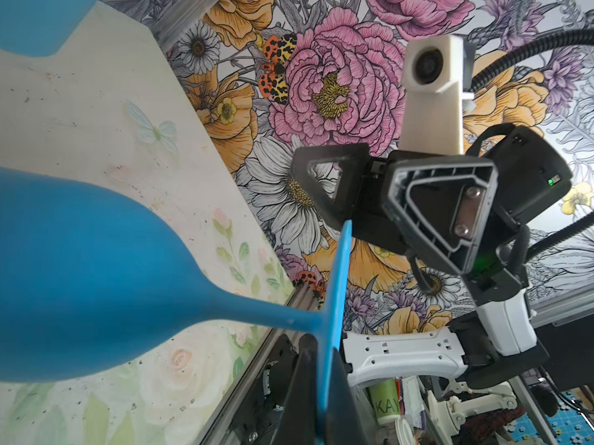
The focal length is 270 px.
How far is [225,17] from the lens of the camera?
2.287ft

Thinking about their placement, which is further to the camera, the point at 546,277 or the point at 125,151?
the point at 546,277

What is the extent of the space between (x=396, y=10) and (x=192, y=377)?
0.753m

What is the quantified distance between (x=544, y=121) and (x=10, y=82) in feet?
2.948

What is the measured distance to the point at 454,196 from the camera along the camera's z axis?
6.00 inches

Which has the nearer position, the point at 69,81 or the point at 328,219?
the point at 328,219

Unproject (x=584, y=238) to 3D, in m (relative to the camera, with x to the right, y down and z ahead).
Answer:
(0.640, 0.034, 0.561)

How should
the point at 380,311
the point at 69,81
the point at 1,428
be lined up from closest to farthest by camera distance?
the point at 1,428 < the point at 69,81 < the point at 380,311

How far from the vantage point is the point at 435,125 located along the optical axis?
0.183 metres

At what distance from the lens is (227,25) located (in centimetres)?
70.0

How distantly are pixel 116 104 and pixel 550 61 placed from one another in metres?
0.839

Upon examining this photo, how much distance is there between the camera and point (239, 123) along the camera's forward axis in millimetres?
748

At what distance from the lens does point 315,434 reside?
0.067 meters

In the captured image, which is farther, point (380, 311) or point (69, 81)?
point (380, 311)

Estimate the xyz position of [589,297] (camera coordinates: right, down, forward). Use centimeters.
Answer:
(65.4, 15.6, 56.9)

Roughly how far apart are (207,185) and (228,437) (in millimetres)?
413

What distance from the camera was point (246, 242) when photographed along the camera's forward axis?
2.055 ft

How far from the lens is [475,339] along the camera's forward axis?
1.376 feet

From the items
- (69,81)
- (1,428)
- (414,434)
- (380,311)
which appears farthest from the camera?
(414,434)

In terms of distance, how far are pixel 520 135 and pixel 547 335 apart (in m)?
0.749

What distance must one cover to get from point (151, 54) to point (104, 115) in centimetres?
27.2

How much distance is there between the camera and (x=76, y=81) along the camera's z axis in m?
0.441

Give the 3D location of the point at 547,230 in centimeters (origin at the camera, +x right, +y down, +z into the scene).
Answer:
(56.9, 1.7, 57.9)
